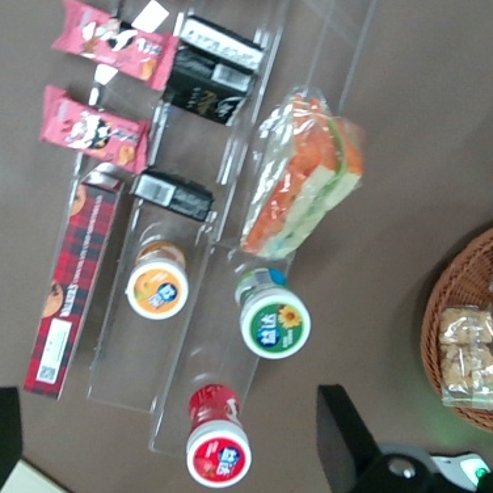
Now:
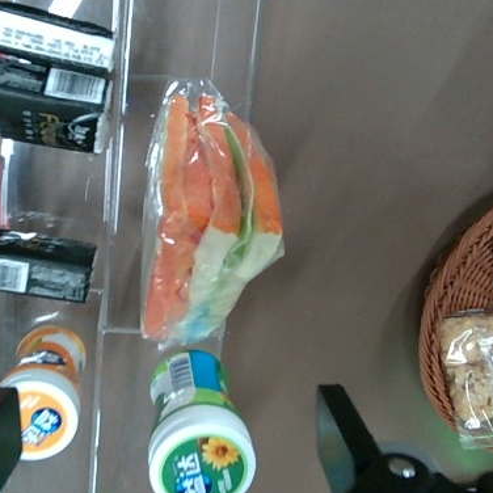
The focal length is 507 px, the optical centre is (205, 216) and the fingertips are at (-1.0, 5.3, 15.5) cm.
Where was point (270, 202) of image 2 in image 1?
[356, 160]
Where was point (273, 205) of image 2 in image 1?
[357, 161]
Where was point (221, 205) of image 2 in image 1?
[327, 156]
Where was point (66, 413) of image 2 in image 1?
[181, 290]
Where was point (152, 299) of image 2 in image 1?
[261, 216]
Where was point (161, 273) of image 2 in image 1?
[275, 196]
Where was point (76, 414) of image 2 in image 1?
[186, 295]
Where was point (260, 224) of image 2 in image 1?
[349, 168]
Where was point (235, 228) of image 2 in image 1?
[334, 169]
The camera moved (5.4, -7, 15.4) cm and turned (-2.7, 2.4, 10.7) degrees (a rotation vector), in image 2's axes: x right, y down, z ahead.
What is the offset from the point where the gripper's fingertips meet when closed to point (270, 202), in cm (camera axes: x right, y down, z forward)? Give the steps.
Match in image 1: (356, 160)
Lens distortion: small
Without the rotation = (356, 160) rotated by (2.7, -2.4, -10.7) degrees = (319, 111)
Disparity in y = 111 - 202 = -91 px
Pixels from centre = 111 - 216 = -105 px
Depth = (focal length * move down - pixels from centre * move ahead) / disparity = (507 * (-7) - (-105) * 15.4) / (-91) = (-3549 - (-1617)) / (-91) = -1932 / (-91) = 21.2 cm
Right of the camera = (x - centre x) * depth / focal length = (270 - 205) * 21.2 / 507 = 2.7 cm
Down from the camera = (y - centre y) * depth / focal length = (202 - 216) * 21.2 / 507 = -0.6 cm
From the fingertips = (right, down, depth) - fingertips = (2.7, -0.6, 21.2) - (-1.0, 5.3, 15.5) = (3.7, -5.9, 5.7) cm
Would the fingertips close on that exact spot? no
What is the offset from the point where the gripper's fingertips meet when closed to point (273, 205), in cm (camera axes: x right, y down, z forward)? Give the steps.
Match in image 1: (357, 161)
Lens distortion: small
Without the rotation = (357, 161) rotated by (2.7, -2.4, -10.7) degrees = (320, 112)
Disparity in y = 112 - 205 = -93 px
Pixels from centre = 112 - 216 = -104 px
Depth = (focal length * move down - pixels from centre * move ahead) / disparity = (507 * (-7) - (-104) * 15.4) / (-93) = (-3549 - (-1601.6)) / (-93) = -1947.4 / (-93) = 20.9 cm
Right of the camera = (x - centre x) * depth / focal length = (273 - 205) * 20.9 / 507 = 2.8 cm
Down from the camera = (y - centre y) * depth / focal length = (205 - 216) * 20.9 / 507 = -0.5 cm
From the fingertips = (right, down, depth) - fingertips = (2.8, -0.5, 20.9) - (-1.0, 5.3, 15.5) = (3.8, -5.8, 5.4) cm
Would the fingertips close on that exact spot? no
